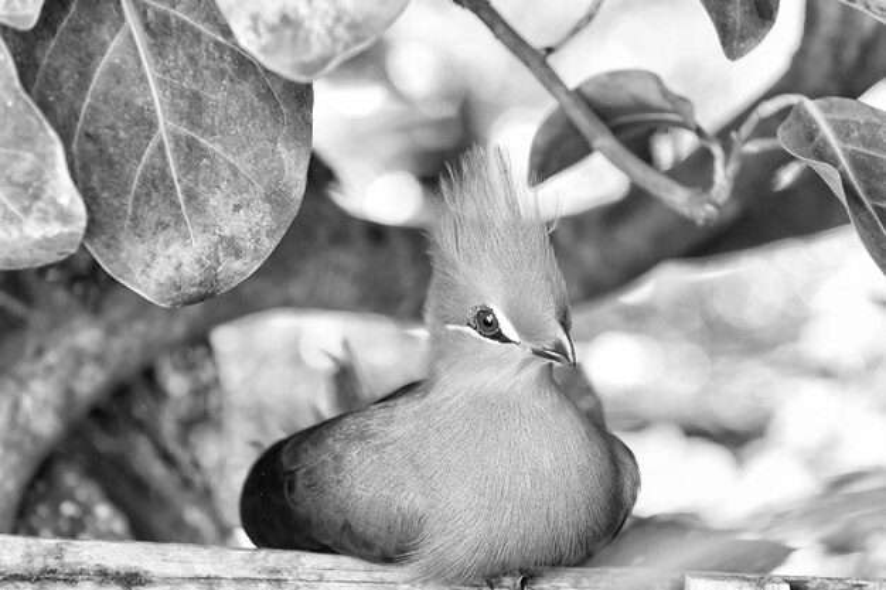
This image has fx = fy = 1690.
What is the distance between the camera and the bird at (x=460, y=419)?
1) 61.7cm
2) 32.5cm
1
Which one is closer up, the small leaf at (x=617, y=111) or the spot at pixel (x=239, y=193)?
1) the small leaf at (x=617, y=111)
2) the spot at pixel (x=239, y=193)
2
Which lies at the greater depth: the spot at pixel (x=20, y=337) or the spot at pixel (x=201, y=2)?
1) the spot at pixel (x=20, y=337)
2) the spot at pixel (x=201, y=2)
1
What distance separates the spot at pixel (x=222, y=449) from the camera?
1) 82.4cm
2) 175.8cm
1
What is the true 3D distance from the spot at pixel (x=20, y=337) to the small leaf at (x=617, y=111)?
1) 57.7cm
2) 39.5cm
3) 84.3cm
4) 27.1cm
4
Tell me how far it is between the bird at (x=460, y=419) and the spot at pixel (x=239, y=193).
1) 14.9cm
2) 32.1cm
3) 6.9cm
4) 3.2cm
1
